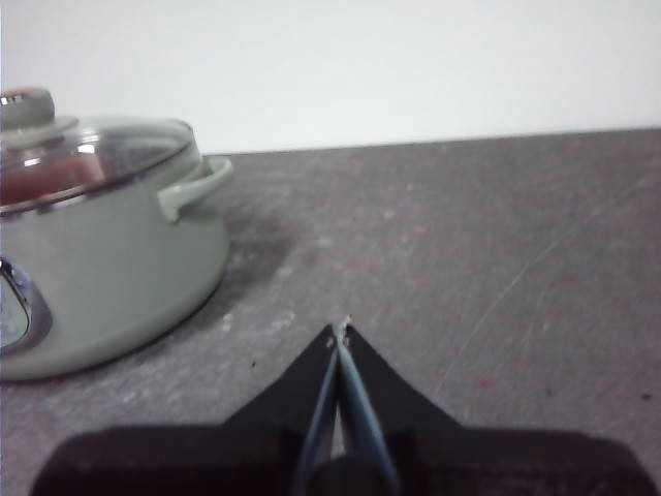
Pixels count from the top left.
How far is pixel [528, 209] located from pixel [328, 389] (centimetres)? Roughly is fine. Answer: Approximately 45 centimetres.
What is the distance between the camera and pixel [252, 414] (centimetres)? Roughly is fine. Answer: About 8 centimetres from the camera.
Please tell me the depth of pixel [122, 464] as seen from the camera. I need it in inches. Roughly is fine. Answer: I'd estimate 2 inches.
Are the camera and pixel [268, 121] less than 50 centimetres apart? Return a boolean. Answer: False
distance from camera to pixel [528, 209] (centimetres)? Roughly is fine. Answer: Pixel [528, 209] sits about 50 centimetres away.
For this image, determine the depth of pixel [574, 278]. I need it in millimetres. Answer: It's roughly 379 millimetres from the lens.
